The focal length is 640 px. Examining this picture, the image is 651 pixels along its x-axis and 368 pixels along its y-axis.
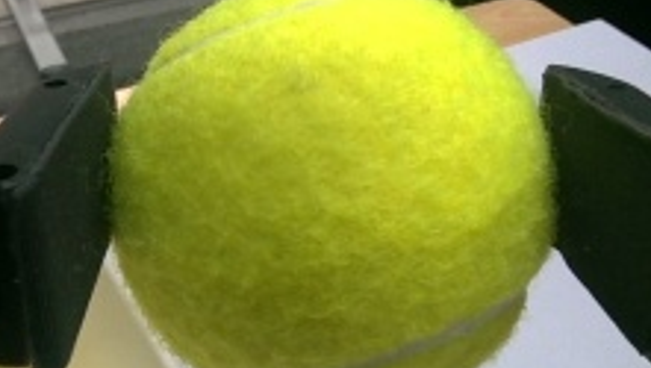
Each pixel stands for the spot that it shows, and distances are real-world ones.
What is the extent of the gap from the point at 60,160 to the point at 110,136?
0.94 inches

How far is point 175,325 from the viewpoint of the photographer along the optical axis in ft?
0.325

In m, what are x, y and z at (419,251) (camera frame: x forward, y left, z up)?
(0.088, -0.013, -0.009)

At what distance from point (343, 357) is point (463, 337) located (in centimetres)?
1.9

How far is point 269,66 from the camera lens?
89 mm

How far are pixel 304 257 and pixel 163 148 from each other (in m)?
0.027

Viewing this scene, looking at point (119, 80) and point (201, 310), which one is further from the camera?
point (119, 80)

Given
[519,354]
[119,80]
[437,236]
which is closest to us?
[437,236]

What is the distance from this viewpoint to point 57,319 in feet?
0.273

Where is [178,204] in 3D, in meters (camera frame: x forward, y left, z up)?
(0.093, 0.022, -0.003)

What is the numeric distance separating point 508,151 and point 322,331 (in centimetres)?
3.8

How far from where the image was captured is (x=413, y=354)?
9.4cm

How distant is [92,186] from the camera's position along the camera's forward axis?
0.098 m

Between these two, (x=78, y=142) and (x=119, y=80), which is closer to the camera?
(x=78, y=142)

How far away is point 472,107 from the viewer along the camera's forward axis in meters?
0.093

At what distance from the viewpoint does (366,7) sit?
9.5cm

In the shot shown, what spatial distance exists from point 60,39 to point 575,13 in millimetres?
1315

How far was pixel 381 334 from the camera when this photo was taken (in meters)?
0.090

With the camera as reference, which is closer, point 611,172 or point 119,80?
point 611,172

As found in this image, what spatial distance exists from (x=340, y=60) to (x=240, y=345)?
0.044 metres

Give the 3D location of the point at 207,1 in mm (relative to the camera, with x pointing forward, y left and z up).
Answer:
(1939, 366, 564)

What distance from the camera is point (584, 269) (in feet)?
0.335

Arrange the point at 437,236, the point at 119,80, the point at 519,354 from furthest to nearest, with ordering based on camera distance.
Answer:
the point at 119,80, the point at 519,354, the point at 437,236
